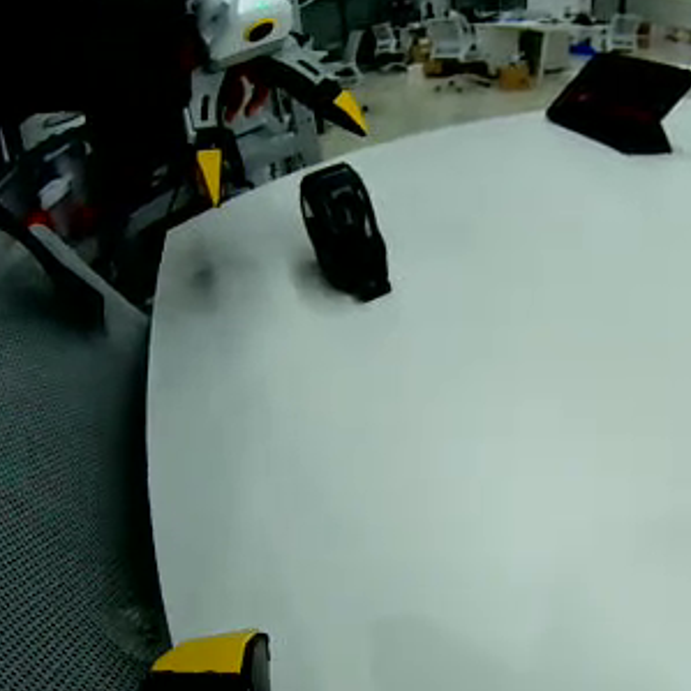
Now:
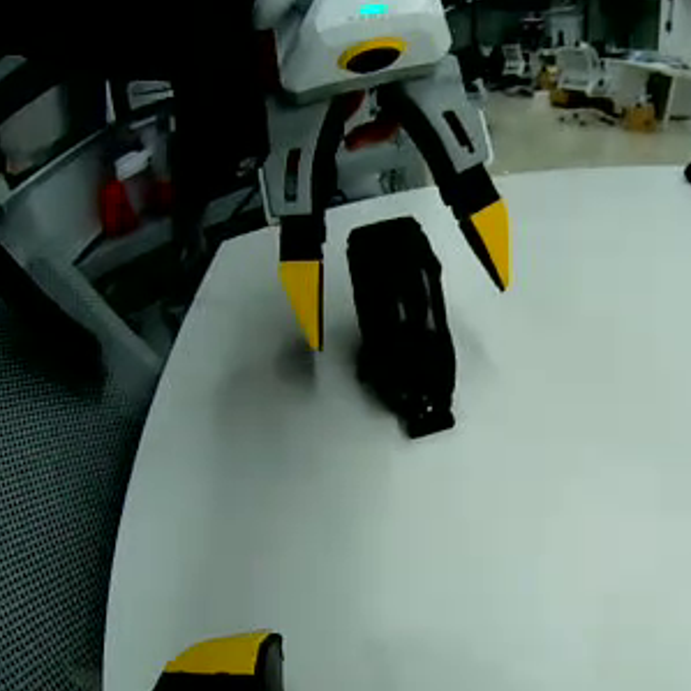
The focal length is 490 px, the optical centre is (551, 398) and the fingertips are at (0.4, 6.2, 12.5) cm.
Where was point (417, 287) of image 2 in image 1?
[356, 200]
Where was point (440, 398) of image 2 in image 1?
[379, 275]
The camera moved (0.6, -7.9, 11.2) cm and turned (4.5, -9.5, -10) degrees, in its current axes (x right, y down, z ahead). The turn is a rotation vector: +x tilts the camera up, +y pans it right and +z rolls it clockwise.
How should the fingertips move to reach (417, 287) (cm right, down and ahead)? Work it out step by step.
Same point in image 1: (356, 200)
Lens distortion: too large to triangulate
Depth ≈ 23.2 cm
Right of the camera ≈ -6.7 cm
Down from the camera ≈ -5.5 cm
From the fingertips = (right, down, depth) − fingertips = (-6.7, -5.5, 23.2) − (0.4, 6.2, 12.5) = (-7.1, -11.7, 10.7) cm
Would the fingertips close on that exact spot? no
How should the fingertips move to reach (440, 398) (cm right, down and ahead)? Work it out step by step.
Same point in image 1: (379, 275)
Lens distortion: too large to triangulate
Depth ≈ 24.8 cm
Right of the camera = (x − centre x) × depth / focal length = (440 − 551) × 24.8 / 490 = -5.6 cm
Down from the camera = (y − centre y) × depth / focal length = (398 − 398) × 24.8 / 490 = 0.0 cm
From the fingertips = (right, down, depth) − fingertips = (-5.6, 0.0, 24.8) − (0.4, 6.2, 12.5) = (-6.0, -6.2, 12.3) cm
Would the fingertips close on that exact spot? no
